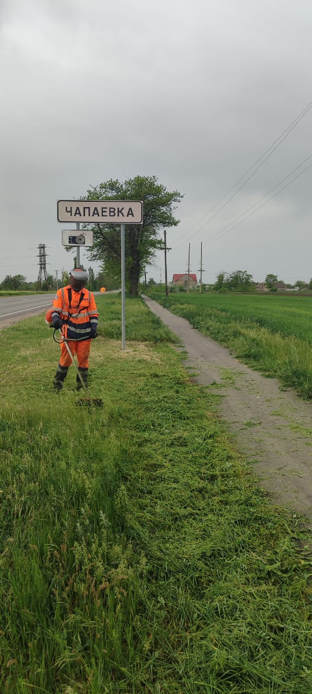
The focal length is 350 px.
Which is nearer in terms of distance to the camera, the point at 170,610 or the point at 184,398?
the point at 170,610

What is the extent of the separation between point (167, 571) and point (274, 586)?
59 centimetres

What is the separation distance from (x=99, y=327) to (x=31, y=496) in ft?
32.0

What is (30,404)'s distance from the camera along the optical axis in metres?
4.73

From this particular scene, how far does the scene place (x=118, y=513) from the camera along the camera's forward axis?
2.43 metres

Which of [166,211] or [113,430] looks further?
[166,211]

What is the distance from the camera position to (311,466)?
132 inches

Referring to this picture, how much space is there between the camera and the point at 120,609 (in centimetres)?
171

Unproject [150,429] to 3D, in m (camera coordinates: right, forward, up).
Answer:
(-0.06, 4.14, -0.96)

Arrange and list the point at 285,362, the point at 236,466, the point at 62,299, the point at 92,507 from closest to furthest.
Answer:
the point at 92,507 → the point at 236,466 → the point at 62,299 → the point at 285,362

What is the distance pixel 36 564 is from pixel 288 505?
1883 millimetres

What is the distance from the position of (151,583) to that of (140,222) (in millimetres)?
8221

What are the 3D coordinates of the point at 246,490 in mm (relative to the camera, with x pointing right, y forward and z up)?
(739, 2889, -1178)

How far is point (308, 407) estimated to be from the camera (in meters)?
5.16

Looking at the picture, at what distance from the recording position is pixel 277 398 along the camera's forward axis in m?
5.64

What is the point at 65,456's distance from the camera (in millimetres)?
3182

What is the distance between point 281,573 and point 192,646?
69 centimetres

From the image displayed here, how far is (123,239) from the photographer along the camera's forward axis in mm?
9133

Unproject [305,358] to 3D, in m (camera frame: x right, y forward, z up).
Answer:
(2.98, 7.05, -0.23)

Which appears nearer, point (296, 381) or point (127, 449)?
point (127, 449)

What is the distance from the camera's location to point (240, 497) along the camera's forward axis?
276 cm

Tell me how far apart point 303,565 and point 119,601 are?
1111 mm

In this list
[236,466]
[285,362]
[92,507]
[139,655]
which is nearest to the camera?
[139,655]
